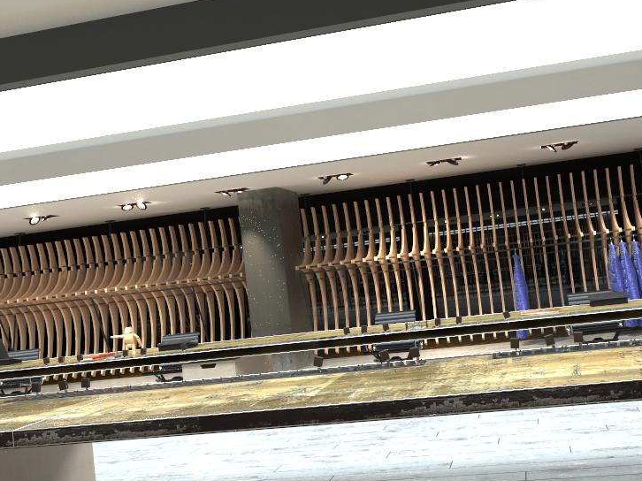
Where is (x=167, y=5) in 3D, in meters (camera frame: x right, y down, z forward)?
(-0.75, -1.16, 3.91)

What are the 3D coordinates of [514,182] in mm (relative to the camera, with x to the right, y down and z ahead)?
(4243, -1271, 16979)

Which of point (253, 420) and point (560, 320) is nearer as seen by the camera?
point (253, 420)

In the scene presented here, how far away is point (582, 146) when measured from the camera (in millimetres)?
11029

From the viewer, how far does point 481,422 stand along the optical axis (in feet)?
21.3

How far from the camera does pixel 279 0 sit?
3762 mm

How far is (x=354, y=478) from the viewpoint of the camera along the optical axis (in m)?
5.24

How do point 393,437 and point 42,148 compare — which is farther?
point 42,148

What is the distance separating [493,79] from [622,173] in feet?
42.2

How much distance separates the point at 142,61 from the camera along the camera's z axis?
157 inches

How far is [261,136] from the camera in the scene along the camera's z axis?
6820mm

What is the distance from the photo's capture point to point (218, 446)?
22.6 ft

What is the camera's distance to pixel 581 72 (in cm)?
613

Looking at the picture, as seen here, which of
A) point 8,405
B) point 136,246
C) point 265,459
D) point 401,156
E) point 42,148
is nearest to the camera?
point 8,405

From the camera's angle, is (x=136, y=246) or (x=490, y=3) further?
(x=136, y=246)

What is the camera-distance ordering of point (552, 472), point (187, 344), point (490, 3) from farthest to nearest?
1. point (187, 344)
2. point (552, 472)
3. point (490, 3)

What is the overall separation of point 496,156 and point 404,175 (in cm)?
164

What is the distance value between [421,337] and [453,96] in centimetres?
240

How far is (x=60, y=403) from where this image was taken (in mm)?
5164

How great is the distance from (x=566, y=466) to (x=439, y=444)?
123cm

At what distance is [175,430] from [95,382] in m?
10.2

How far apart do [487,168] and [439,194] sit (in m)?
5.26

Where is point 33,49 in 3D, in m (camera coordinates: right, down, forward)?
(-1.47, -0.98, 4.10)
